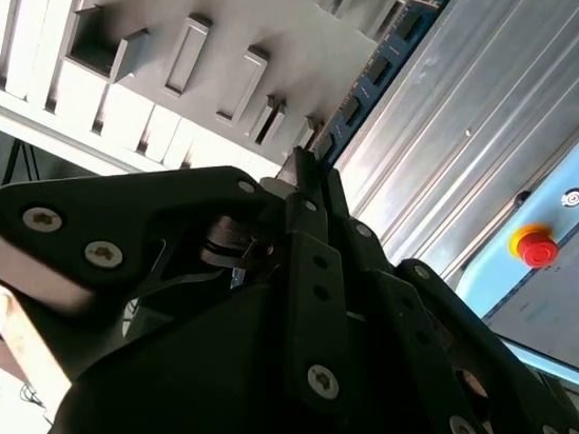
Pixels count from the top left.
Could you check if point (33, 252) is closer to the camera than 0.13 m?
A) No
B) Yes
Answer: B)
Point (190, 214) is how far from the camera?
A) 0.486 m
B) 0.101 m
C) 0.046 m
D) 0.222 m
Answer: B)
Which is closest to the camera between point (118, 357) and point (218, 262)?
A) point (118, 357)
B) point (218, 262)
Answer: A)
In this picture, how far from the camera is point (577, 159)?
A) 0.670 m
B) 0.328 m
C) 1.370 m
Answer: B)
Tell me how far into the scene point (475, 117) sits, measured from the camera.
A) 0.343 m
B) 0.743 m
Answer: A)
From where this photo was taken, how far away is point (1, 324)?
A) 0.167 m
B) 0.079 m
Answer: B)
